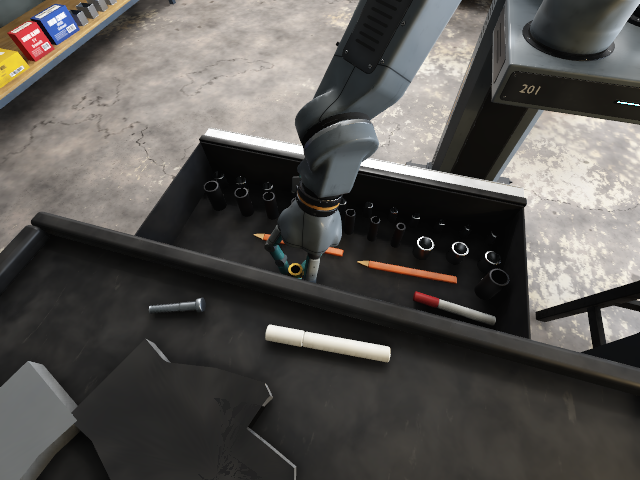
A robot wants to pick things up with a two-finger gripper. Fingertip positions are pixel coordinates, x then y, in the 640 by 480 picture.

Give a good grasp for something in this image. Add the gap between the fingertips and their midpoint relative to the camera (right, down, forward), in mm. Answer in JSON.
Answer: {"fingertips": [[324, 363], [329, 327]], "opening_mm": 38, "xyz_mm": [8, 111, 338]}

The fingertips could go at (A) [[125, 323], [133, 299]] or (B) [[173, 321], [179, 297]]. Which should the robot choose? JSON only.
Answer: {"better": "B", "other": "misses"}

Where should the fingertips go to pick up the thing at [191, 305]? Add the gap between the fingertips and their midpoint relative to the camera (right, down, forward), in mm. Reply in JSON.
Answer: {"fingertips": [[175, 322], [179, 295]], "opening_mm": 31, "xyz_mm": [-162, 78, 362]}

